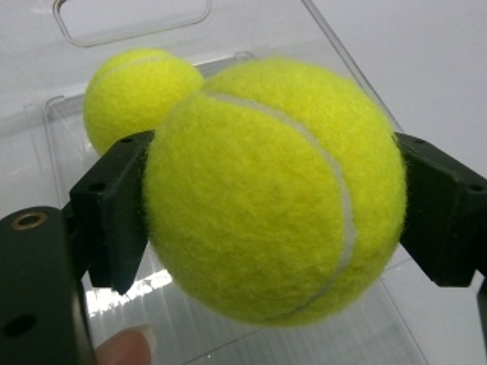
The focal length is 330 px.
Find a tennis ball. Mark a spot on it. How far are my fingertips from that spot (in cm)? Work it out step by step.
Where the fingertips would meet: pixel (261, 168), depth ≈ 10.8 cm
Tennis ball: pixel (142, 81), depth ≈ 15.0 cm
Ahead = object depth - fingertip depth = 15.0 - 10.8 = 4.2 cm
Right of the fingertips ≈ -5.2 cm
Down from the fingertips ≈ -4.1 cm
Total distance = sqrt(ahead^2 + right^2 + down^2) = sqrt(4.2^2 + (-5.2)^2 + (-4.1)^2) = 7.8 cm
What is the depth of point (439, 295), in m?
0.18
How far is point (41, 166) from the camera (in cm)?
20.3
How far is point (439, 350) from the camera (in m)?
0.17
